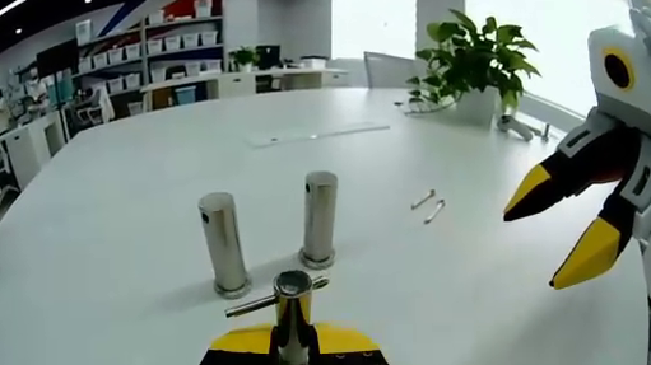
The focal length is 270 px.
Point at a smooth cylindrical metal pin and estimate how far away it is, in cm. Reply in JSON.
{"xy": [217, 207], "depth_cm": 13.4}
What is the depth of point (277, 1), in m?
4.460
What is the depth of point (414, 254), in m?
0.190
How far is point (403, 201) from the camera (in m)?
0.259
